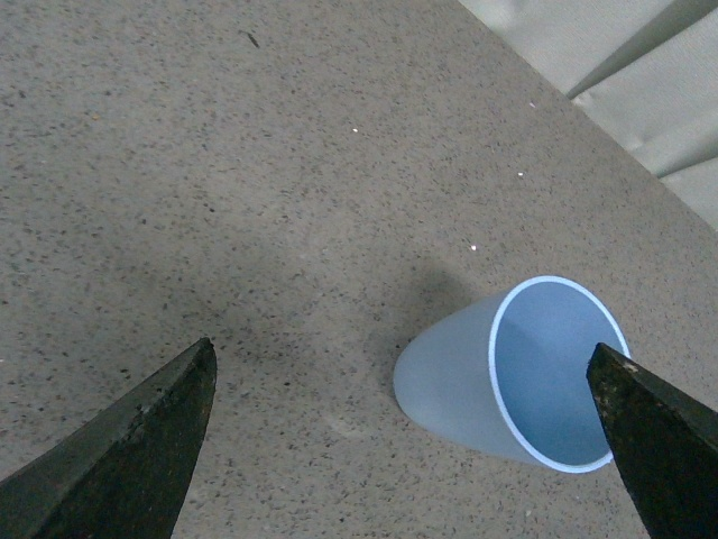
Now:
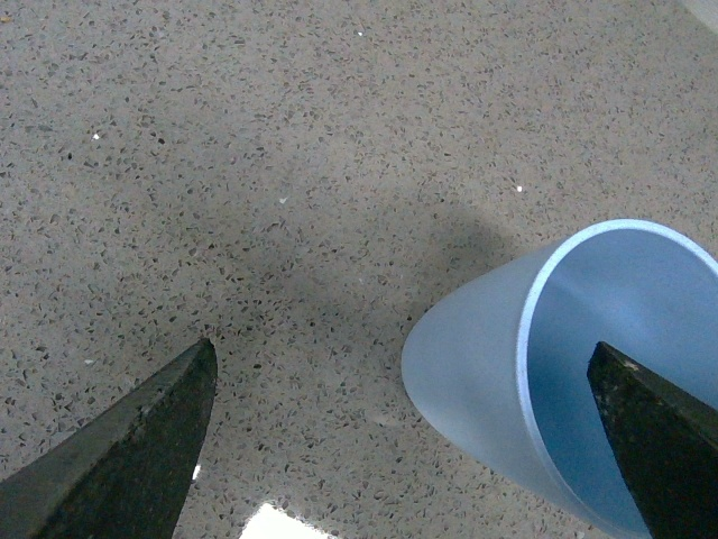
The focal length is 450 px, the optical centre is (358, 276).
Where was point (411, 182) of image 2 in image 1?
[395, 242]
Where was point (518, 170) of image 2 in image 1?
[472, 233]
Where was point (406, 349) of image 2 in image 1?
[398, 369]
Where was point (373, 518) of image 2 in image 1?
[375, 501]
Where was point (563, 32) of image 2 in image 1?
[500, 129]
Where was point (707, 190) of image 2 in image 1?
[607, 249]
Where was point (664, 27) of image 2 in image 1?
[571, 128]
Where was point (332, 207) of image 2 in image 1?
[339, 261]
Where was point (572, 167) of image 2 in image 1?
[511, 231]
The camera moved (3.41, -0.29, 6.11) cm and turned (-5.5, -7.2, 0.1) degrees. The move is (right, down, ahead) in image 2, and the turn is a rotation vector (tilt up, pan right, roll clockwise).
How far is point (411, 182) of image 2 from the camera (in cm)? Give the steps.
Match in image 1: (395, 242)
Lens distortion: small
With the camera's turn undone = (395, 242) rotated by (5.5, 7.2, -0.1) degrees = (454, 197)
Disparity in x = 454 - 411 = 43 px
Pixels from centre = 454 - 358 = 96 px
Depth = (focal length · move right - pixels from centre · move ahead) / disparity = (450 · 3.41 - 96 · 6.11) / 43 = (1534.5 - 586.56) / 43 = 947.94 / 43 = 22.0 cm
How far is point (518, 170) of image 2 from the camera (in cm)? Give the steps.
Match in image 1: (472, 233)
Lens distortion: small
With the camera's turn undone = (472, 233) rotated by (5.5, 7.2, -0.1) degrees = (537, 186)
Disparity in x = 537 - 518 = 19 px
Pixels from centre = 537 - 358 = 179 px
Depth = (focal length · move right - pixels from centre · move ahead) / disparity = (450 · 3.41 - 179 · 6.11) / 19 = (1534.5 - 1093.69) / 19 = 440.81 / 19 = 23.2 cm
